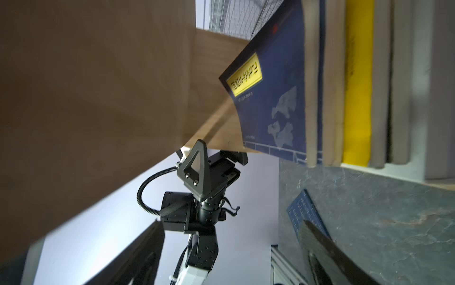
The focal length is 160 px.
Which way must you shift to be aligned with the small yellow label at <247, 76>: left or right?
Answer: right
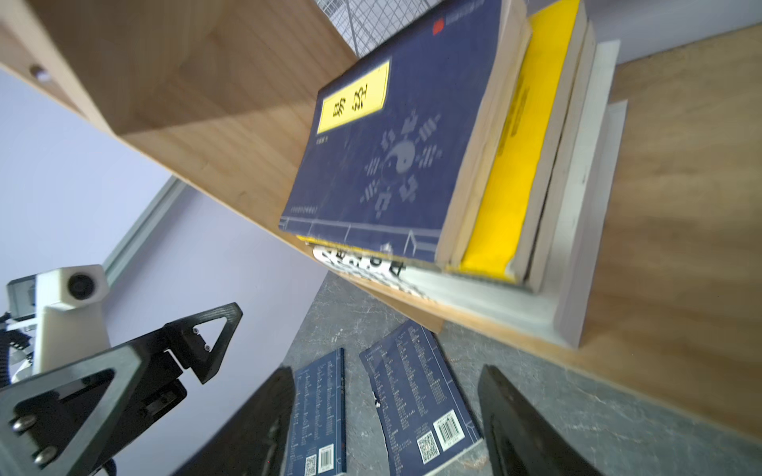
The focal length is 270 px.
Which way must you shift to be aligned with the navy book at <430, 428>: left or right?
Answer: right
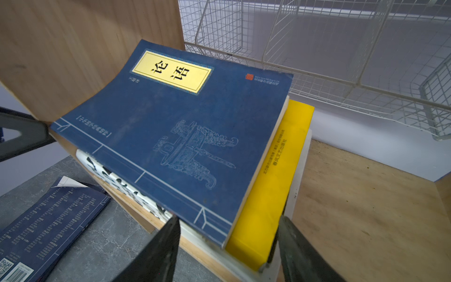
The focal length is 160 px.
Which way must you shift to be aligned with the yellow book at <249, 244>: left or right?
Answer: right
